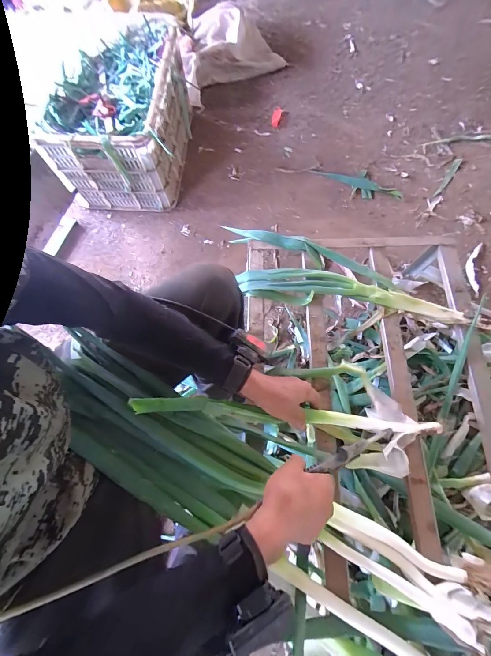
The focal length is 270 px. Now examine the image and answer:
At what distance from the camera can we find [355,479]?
0.692m

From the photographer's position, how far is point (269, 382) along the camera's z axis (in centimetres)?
42.4

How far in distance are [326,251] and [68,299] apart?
61.3cm

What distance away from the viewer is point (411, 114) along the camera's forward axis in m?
1.368

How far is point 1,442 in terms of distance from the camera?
0.758 ft

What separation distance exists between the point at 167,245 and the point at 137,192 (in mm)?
223

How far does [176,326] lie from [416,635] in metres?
0.657

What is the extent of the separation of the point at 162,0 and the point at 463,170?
5.156 feet

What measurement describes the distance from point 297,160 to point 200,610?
1.420 meters

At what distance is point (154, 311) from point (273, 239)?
464 millimetres

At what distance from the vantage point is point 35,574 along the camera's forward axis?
357mm

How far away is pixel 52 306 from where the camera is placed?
319 mm

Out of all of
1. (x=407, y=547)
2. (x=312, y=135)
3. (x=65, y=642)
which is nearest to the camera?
(x=65, y=642)

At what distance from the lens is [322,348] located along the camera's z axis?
663mm

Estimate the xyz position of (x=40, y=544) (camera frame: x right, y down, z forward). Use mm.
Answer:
(-266, 281, 356)

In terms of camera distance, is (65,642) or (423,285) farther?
(423,285)

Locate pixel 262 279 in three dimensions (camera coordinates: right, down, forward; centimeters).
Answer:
(4.5, -12.7, 72.4)

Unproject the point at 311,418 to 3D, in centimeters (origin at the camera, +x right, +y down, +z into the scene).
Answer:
(12.0, 16.4, 49.8)

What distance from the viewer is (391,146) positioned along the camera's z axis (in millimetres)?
1227

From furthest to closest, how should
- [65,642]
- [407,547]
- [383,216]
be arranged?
[383,216] > [407,547] > [65,642]

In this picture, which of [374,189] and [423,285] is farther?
[374,189]

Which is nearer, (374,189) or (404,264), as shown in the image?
(404,264)

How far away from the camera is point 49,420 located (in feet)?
0.980
